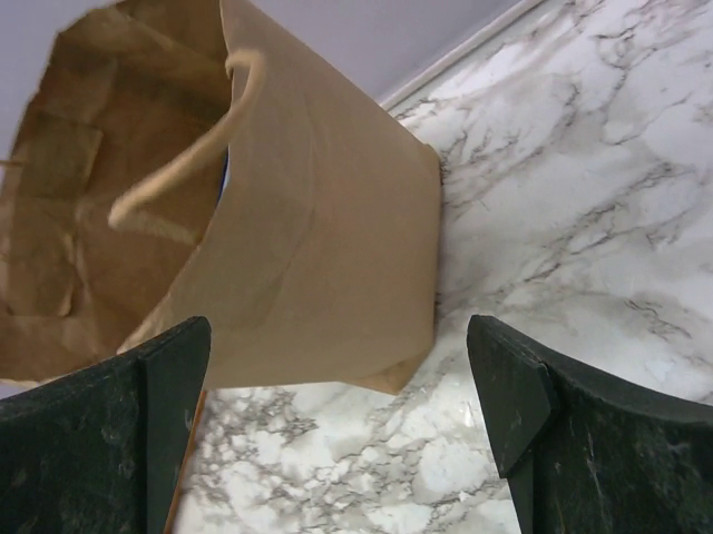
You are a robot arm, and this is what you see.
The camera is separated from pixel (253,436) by 22.4 in.
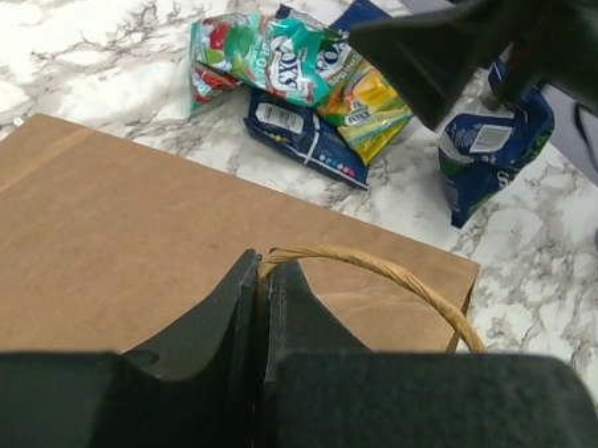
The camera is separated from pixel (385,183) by 21.8 in.
